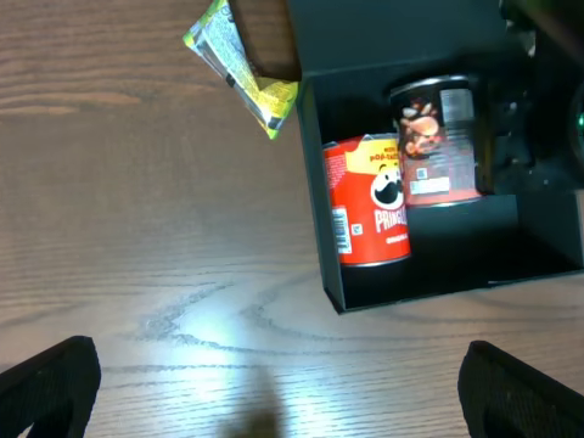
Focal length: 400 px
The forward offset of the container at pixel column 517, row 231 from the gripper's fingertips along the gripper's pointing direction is 0.266 m.
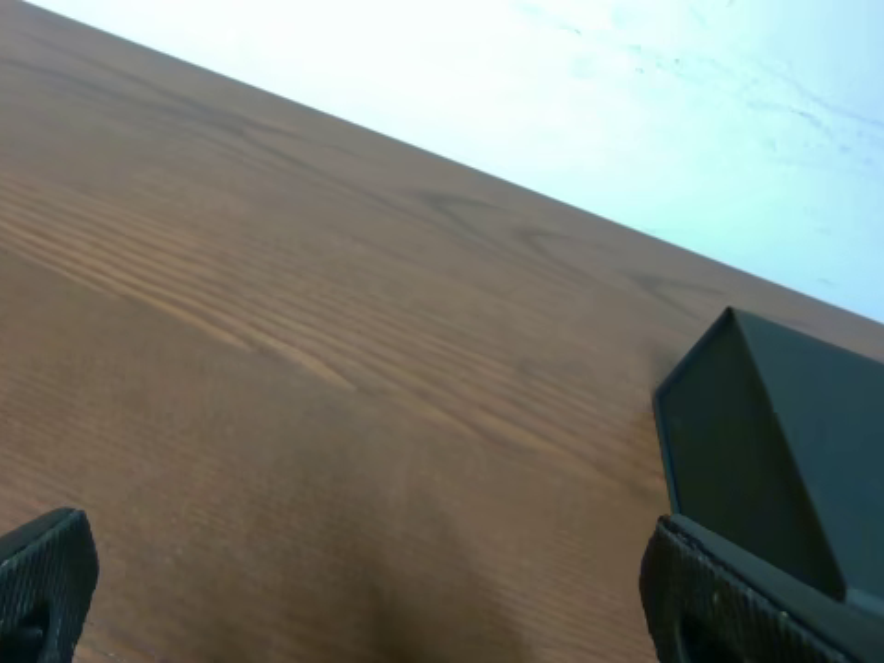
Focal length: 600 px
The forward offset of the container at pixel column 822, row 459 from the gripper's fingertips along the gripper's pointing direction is 0.139 m.
